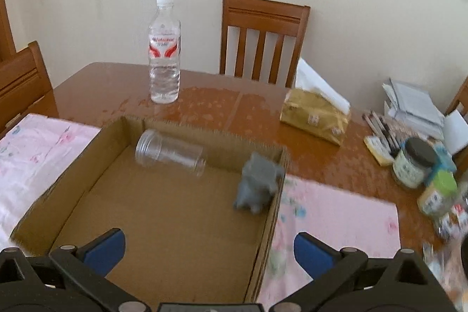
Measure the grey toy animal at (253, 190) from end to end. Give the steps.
True span ~ 6.7 cm
Opposite edges: (245, 208), (269, 159)
Span in the image = sqrt((269 - 245)**2 + (208 - 159)**2) = 55 px
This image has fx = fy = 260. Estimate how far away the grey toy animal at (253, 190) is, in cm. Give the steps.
Distance = focal length * true span / span in the image = 260 * 6.7 / 55 = 31.7 cm
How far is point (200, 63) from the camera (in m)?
1.28
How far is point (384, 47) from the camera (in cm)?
92.9
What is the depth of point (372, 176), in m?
0.41
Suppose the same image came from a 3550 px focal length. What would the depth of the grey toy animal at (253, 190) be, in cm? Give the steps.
Distance = focal length * true span / span in the image = 3550 * 6.7 / 55 = 432.5 cm
